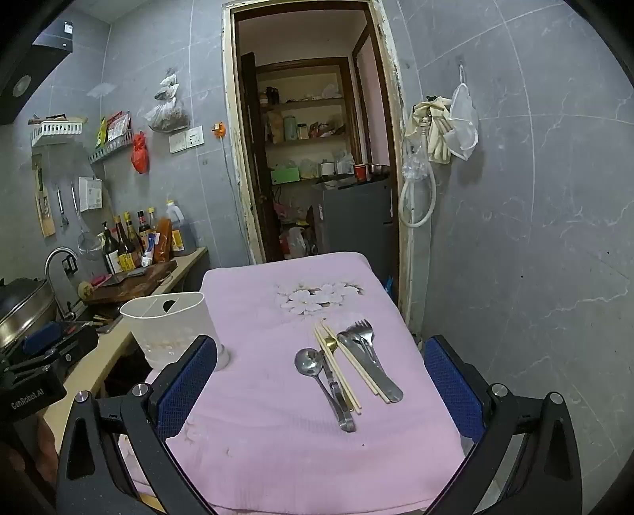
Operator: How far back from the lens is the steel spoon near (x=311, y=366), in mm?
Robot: 356 mm
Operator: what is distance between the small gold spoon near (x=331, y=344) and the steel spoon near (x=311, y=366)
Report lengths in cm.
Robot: 5.6 cm
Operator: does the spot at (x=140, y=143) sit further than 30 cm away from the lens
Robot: yes
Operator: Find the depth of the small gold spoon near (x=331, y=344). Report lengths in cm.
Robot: 39.6 cm
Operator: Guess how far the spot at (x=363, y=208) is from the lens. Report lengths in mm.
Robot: 1414 mm
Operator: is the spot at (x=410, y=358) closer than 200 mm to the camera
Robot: no
